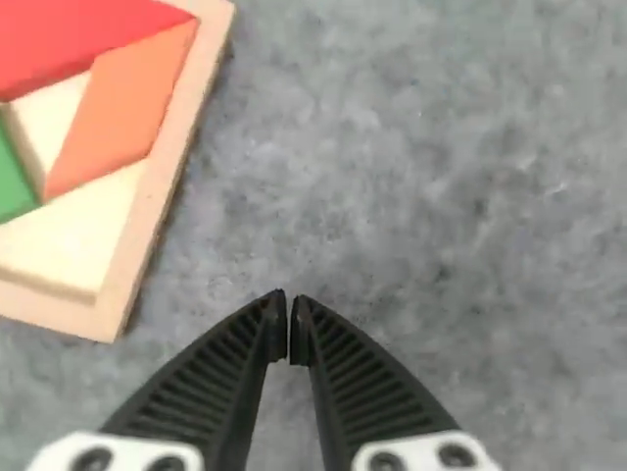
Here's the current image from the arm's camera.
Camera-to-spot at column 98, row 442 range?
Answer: 0.071 m
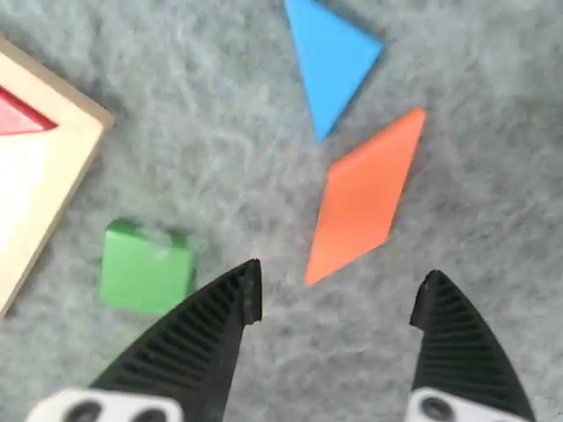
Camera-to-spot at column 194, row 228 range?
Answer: 0.159 m
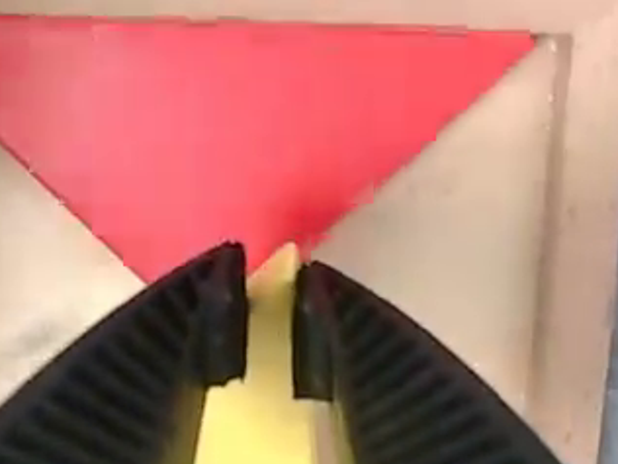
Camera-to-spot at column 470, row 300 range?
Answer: 0.149 m
